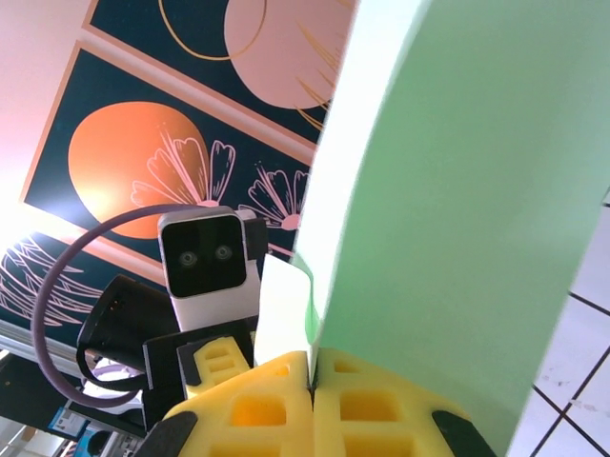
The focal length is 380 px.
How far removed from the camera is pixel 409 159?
9.5cm

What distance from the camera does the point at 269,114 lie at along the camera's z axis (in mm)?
707

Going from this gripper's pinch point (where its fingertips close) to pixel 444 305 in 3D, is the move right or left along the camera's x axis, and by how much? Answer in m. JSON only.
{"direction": "right", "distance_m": 0.036}

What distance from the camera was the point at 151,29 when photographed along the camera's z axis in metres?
0.656

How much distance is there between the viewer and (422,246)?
99 mm

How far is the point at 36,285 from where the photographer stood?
29.62 inches

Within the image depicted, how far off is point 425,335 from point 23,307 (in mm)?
906

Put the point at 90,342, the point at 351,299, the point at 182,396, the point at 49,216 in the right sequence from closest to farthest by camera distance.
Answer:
the point at 351,299 < the point at 182,396 < the point at 90,342 < the point at 49,216

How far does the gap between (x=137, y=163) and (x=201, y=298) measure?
588mm

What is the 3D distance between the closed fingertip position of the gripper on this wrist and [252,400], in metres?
0.026

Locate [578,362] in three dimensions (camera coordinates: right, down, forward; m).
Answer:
(0.256, 0.122, 0.349)

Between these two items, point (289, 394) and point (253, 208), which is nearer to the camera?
point (289, 394)

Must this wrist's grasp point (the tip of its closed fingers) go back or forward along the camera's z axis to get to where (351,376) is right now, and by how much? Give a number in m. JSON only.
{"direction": "back", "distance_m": 0.018}

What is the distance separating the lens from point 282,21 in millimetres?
675

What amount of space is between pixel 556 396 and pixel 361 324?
0.363 m

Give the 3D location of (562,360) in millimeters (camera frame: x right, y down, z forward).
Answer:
(252, 125, 364)

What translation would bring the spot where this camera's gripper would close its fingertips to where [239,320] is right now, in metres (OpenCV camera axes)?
(-0.036, 0.012, 0.105)

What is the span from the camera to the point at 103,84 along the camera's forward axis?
0.670m

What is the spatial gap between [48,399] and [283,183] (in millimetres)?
745

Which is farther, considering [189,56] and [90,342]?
[189,56]

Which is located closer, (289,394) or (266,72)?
(289,394)

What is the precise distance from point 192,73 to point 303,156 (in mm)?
251

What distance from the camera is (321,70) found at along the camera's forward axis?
0.699 m

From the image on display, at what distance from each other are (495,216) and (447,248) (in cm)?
1.5

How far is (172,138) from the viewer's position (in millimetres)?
700

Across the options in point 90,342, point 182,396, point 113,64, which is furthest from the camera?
point 113,64

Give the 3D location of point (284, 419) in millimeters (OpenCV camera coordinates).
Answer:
(-4, 34, 69)
